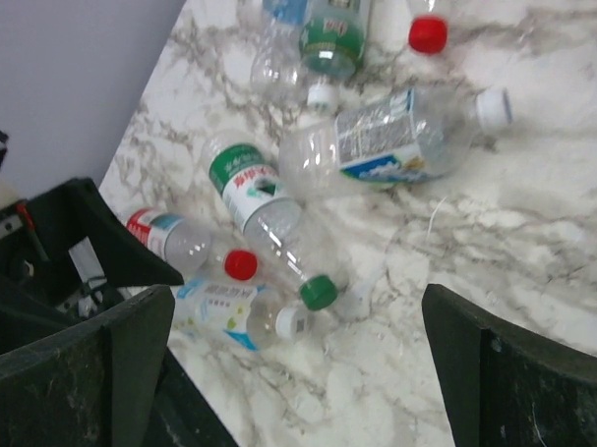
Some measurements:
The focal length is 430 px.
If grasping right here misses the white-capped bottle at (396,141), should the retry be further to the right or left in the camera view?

Right

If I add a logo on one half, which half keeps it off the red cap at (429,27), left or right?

Left

